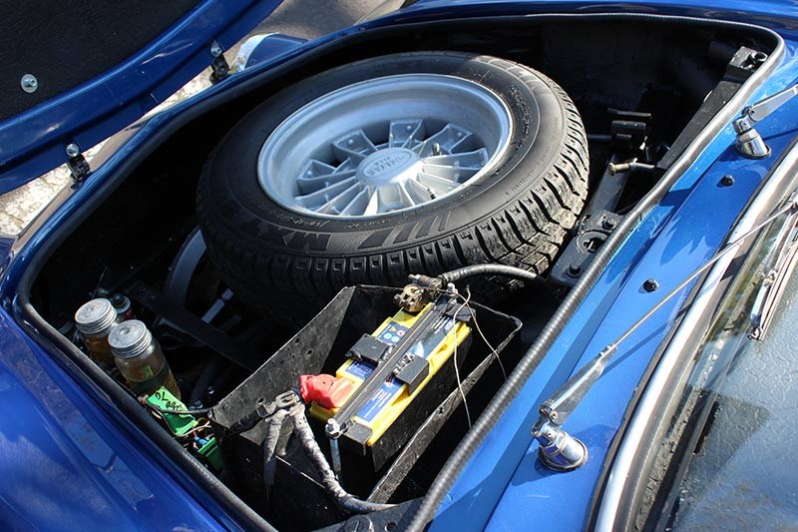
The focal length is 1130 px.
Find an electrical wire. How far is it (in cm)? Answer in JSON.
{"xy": [455, 357], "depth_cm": 139.8}
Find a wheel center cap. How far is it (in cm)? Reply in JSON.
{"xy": [388, 166], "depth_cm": 184.0}
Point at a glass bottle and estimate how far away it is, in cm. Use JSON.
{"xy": [141, 358], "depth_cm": 154.2}
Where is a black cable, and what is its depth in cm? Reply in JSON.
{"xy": [327, 470], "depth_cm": 125.7}
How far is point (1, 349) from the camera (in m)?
1.556
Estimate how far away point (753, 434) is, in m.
1.198
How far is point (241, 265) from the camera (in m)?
1.682
